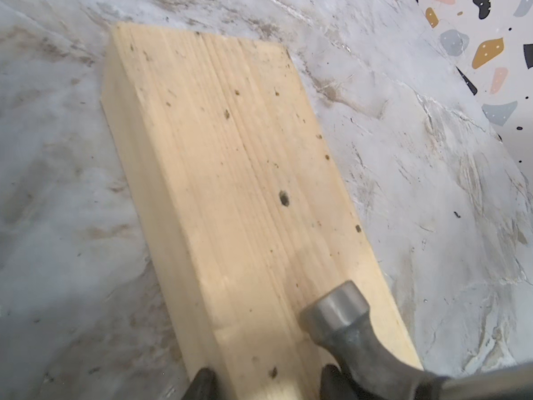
Compute the x-y correction (gripper frame, no approach) needed to point the gripper at the block at (x=237, y=188). 0.4 in left; 1.8 in up
What is the depth gap between the gripper fingertips and the block at (x=237, y=188), along the approach direction only? About 1.4 in
